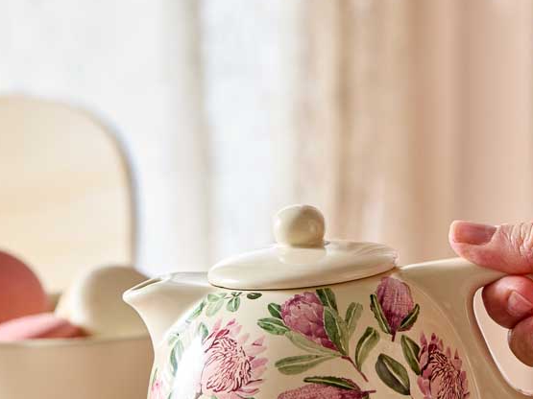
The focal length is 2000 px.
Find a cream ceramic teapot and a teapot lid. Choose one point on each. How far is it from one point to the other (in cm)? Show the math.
Cream ceramic teapot: at (325, 379), depth ≈ 74.6 cm
Teapot lid: at (301, 256), depth ≈ 77.1 cm
Offset across the image ≈ 4.8 cm
Depth offset = 77.1 - 74.6 = 2.5 cm
Total distance = sqrt(offset across the image^2 + depth offset^2) = sqrt(4.8^2 + 2.5^2) = 5.4 cm
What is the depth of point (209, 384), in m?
0.752
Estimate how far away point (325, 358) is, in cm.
74.7
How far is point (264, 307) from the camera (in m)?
0.757
